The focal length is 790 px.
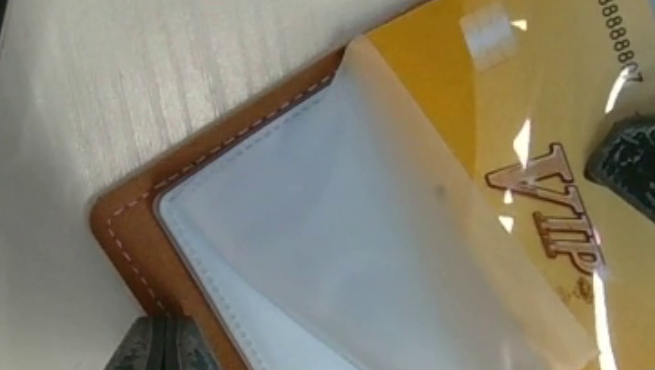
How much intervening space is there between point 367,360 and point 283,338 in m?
0.018

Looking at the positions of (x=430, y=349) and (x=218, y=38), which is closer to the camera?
(x=218, y=38)

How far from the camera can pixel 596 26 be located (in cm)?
15.3

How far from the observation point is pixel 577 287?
0.164 metres

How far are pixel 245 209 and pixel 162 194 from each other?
16mm

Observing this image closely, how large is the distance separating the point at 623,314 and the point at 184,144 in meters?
0.093

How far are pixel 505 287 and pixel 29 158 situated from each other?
0.310ft

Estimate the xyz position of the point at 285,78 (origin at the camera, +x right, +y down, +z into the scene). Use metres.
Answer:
(-0.008, -0.019, 0.146)

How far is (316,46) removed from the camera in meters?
0.147

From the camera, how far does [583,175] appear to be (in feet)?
0.524

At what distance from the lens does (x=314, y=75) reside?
0.147 metres

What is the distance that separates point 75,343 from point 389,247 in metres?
0.062

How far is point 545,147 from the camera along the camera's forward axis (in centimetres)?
15.7

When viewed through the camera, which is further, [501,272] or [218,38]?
[501,272]

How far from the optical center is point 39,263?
0.135 meters

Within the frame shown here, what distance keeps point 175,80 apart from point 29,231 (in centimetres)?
3.7

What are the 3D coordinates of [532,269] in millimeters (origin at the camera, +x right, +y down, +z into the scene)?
(39, 17, 162)

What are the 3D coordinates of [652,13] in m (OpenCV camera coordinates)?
(0.056, -0.030, 0.154)

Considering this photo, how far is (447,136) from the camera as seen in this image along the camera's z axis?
0.503ft

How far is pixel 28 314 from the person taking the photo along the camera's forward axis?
0.135m
